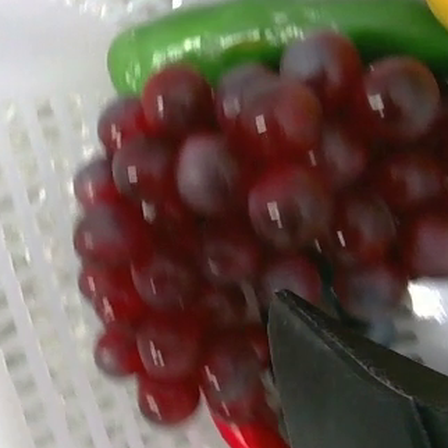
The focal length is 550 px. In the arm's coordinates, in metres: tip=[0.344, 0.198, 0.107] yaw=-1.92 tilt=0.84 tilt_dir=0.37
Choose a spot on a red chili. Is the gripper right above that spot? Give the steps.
Red chili: at (259, 445)
Where the gripper would land: (167, 280)
Gap right in the image: about 0.016 m
Gap up in the image: about -0.074 m
Image right, in the arm's axes = (cos(yaw), sin(yaw)) = (cos(-1.92), sin(-1.92)) = (-0.342, -0.940)
Image up, in the arm's axes = (-sin(yaw), cos(yaw)) = (0.940, -0.342)
Move = gap right * image right + gap up * image up = 0.016 * (-0.342, -0.940) + (-0.074) * (0.940, -0.342) = (-0.075, 0.010) m
New position = tip + move = (0.344, 0.198) + (-0.075, 0.010) = (0.269, 0.208) m
Distance to move = sqrt((-0.075)^2 + 0.010^2) = 0.076 m
Lined up (within 0.02 m)? 0.076 >= 0.02, so no
